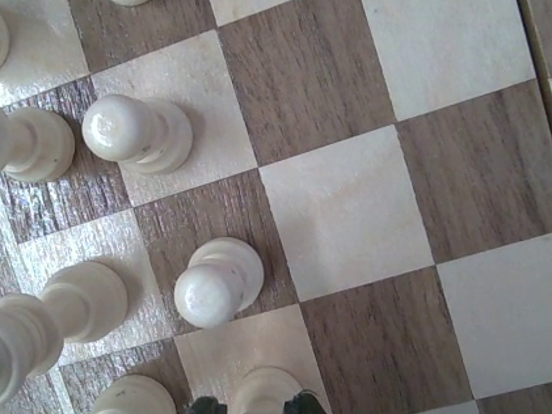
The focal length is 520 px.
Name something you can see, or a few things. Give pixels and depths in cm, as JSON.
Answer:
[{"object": "cream pawn", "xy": [264, 388], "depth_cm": 10.3}]

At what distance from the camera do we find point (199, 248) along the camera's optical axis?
4.30 inches

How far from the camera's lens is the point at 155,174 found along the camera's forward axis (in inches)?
4.41

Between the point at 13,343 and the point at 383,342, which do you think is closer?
the point at 13,343

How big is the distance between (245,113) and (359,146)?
25 millimetres

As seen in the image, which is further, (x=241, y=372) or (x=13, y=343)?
(x=241, y=372)

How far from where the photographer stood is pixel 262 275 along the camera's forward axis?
0.361ft

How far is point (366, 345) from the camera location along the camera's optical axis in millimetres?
111

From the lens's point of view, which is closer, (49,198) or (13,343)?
(13,343)

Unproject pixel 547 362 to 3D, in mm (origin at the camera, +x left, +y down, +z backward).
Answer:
(-56, 32, -107)

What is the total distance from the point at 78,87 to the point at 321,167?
0.185 ft

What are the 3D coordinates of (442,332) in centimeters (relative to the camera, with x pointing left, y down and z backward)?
(-3.5, 2.7, -10.9)

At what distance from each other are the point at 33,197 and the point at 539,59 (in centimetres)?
11.2

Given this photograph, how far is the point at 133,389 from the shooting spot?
0.11 m

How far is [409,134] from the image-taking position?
10.8cm

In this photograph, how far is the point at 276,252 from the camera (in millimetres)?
111

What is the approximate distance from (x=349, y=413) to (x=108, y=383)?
5.6cm

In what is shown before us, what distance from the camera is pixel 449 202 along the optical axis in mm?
108
